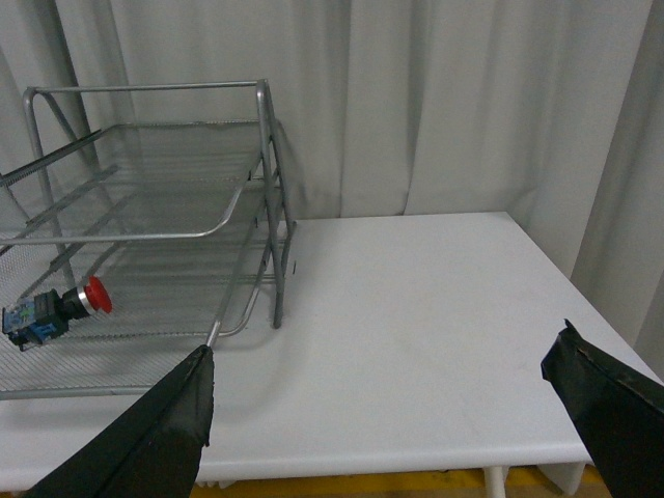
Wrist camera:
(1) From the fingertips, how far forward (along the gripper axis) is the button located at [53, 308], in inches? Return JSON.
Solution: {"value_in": 8.6}
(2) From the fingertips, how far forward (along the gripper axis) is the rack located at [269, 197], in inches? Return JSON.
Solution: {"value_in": 15.7}
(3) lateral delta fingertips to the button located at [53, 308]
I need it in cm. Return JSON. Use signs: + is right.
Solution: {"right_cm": -26.1}
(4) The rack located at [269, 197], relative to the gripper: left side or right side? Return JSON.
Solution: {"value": "left"}
